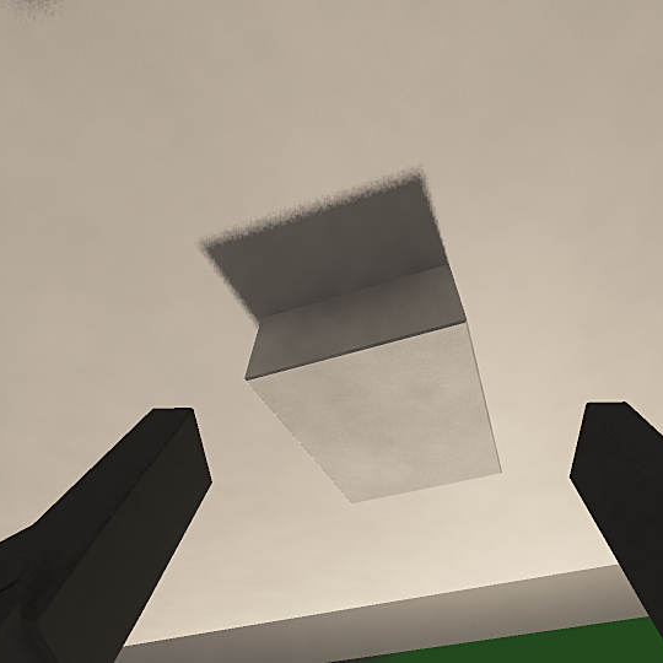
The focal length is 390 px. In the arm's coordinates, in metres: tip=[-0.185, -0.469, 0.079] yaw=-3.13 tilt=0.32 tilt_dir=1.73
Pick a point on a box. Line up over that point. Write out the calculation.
Box: at (379, 386)
Spot straight below the gripper: (377, 257)
Gap right in the picture ≈ -0.002 m
Gap up in the picture ≈ -0.037 m
Picture right, in the arm's axes = (cos(yaw), sin(yaw)) = (cos(-3.13), sin(-3.13)) = (-1.000, -0.012)
Picture up, in the arm's axes = (-sin(yaw), cos(yaw)) = (0.012, -1.000)
Move = gap right × picture right + gap up × picture up = -0.002 × (-1.000, -0.012) + (-0.037) × (0.012, -1.000) = (0.002, 0.037) m
Goal = tip + move = (-0.185, -0.469) + (0.002, 0.037) = (-0.183, -0.432) m
Length of the move = √(0.002² + 0.037²) = 0.037 m
Lined up before the move (within 0.02 m)? 0.037 ≥ 0.02, so no
